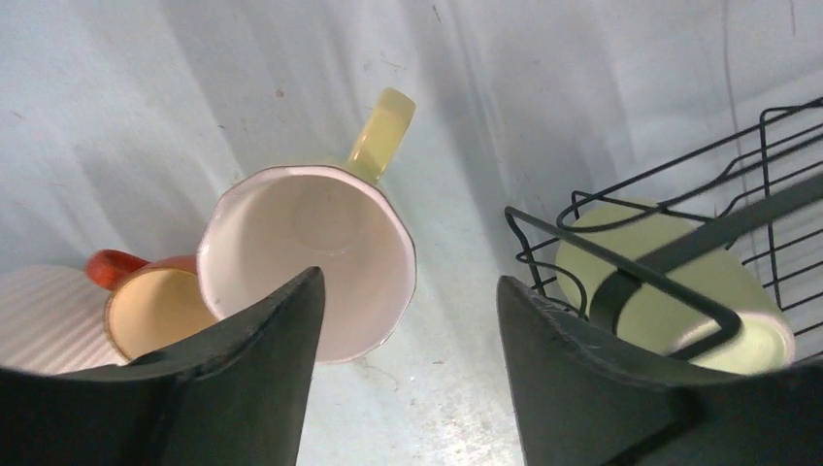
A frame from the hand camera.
**Question:** Is the orange-red cup the wrong answer to 'which is more to the left in this image, the orange-red cup or the pale yellow-green mug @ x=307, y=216?'
**Answer:** no

**Question:** Numbering the items starting from the image's left edge, which gets number 1, the orange-red cup or the pale yellow-green mug?
**Answer:** the orange-red cup

**Question:** With y measured downward from the top of the image, whose center has the lower y number, the orange-red cup or the pale yellow-green mug?
**Answer:** the pale yellow-green mug

**Question:** Suppose you tipped the photo onto its side so its top edge faced right. Which of the orange-red cup or the pale yellow-green mug would sit nearer the right edge?
**Answer:** the pale yellow-green mug

